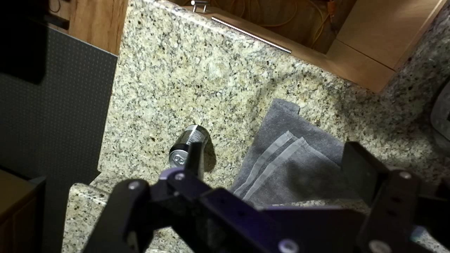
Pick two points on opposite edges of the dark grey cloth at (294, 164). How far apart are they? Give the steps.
True span ~ 27.8 cm
Endpoints: (252, 143), (354, 194)
Span in pixels = sqrt((354 - 252)**2 + (194 - 143)**2) = 114 px
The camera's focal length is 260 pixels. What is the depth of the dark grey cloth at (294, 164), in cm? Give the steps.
Depth = focal length * true span / span in pixels = 260 * 27.8 / 114 = 63.4 cm
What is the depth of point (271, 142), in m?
0.603
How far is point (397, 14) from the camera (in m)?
0.651
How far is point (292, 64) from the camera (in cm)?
53.2
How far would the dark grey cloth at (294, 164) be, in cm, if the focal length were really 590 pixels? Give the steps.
Depth = focal length * true span / span in pixels = 590 * 27.8 / 114 = 143.9 cm
